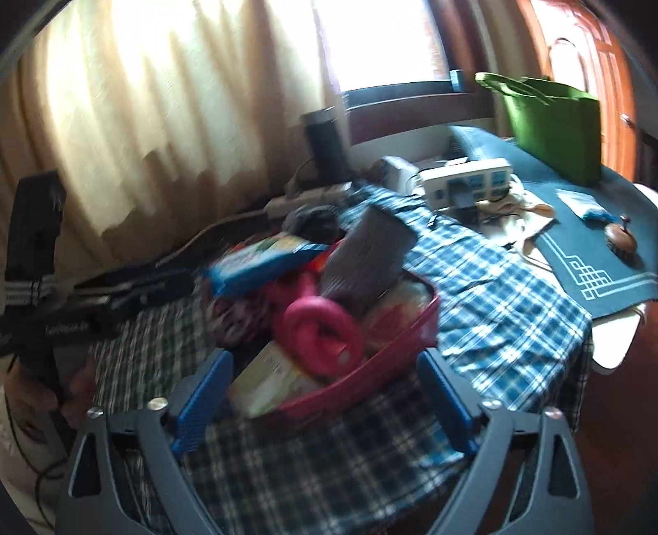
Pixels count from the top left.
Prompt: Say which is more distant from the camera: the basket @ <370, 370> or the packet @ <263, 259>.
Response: The packet

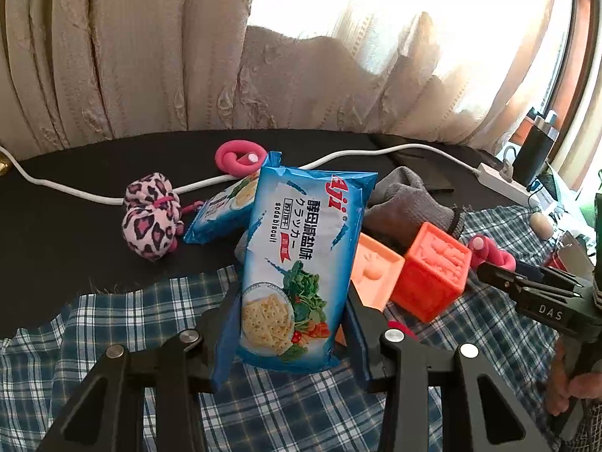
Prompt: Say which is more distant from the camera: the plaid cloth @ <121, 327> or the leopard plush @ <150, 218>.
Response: The leopard plush

